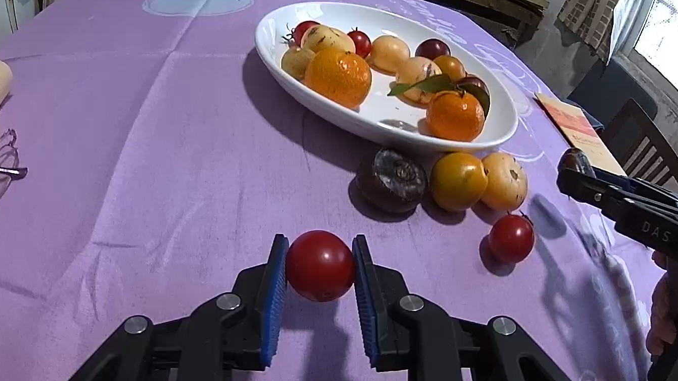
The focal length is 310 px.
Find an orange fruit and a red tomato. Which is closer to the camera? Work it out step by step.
Orange fruit: pixel (340, 75), depth: about 19.8 cm
Red tomato: pixel (320, 266), depth: about 10.4 cm
Depths: 10.4 < 19.8
Answer: red tomato
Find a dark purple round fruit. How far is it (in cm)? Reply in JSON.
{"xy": [432, 48], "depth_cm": 29.4}
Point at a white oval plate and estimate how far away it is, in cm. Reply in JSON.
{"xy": [398, 119], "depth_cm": 23.9}
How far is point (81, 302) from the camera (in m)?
0.103
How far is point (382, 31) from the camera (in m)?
0.353
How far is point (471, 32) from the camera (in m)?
0.578
